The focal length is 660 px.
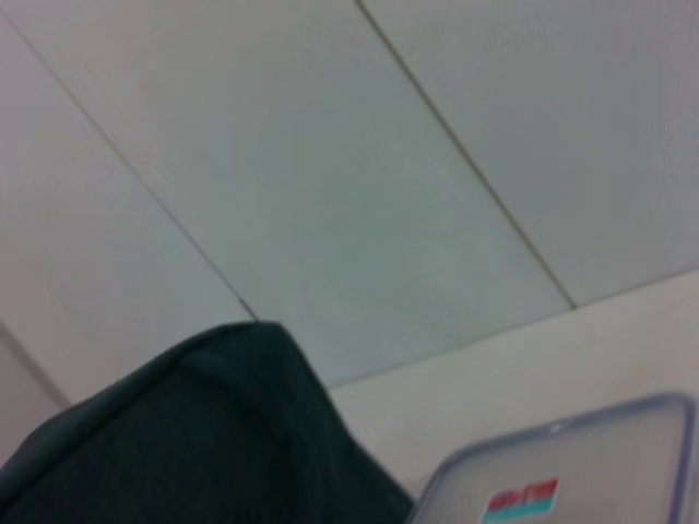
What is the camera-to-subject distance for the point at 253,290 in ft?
2.169

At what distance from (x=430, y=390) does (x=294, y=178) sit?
21.0 cm

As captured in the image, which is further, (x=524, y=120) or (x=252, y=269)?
(x=252, y=269)

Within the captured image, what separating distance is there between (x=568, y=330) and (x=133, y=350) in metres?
0.521

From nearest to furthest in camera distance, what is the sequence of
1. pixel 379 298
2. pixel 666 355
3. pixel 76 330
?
pixel 666 355
pixel 379 298
pixel 76 330

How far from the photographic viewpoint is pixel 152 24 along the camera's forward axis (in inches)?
21.39

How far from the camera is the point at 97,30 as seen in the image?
0.577m

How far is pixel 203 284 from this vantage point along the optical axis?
2.235ft

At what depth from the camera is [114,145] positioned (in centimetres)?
63.1

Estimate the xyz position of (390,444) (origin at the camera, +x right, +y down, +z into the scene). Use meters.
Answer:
(0.026, 0.141, 0.519)

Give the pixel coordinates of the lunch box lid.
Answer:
[567, 469]

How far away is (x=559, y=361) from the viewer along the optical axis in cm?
45.9

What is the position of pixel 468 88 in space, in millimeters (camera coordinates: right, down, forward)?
(74, -118, 442)

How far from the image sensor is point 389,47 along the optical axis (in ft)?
1.470

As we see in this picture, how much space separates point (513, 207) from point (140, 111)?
347 millimetres

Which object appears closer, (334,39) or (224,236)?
(334,39)

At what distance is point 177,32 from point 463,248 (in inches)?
11.27

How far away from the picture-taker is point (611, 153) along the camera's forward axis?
0.428 metres
